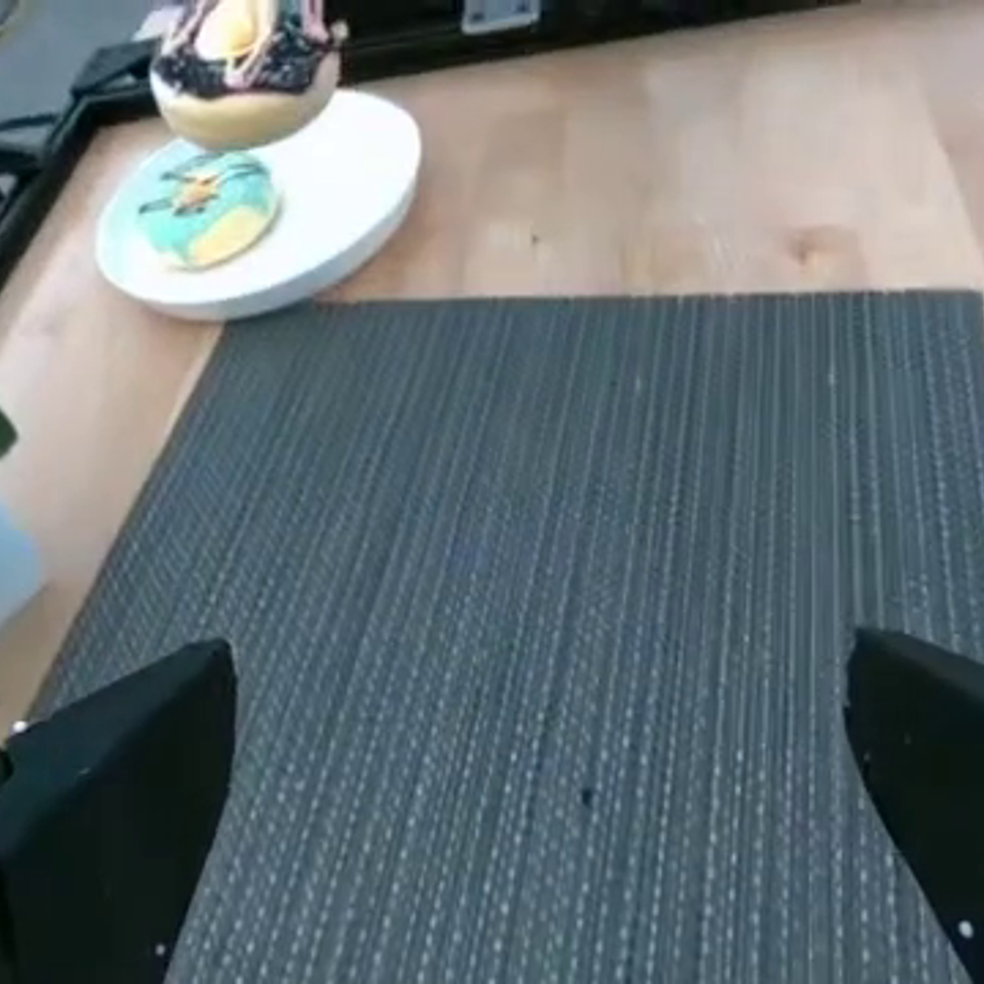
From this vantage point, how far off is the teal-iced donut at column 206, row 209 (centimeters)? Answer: The scene depth at the teal-iced donut at column 206, row 209 is 48.8 cm.
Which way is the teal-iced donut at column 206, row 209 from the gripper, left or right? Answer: To center on the teal-iced donut at column 206, row 209, the arm must translate left.
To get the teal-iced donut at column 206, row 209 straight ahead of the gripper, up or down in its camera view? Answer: Aiming the end effector at the teal-iced donut at column 206, row 209 requires, in the camera image, a move up.
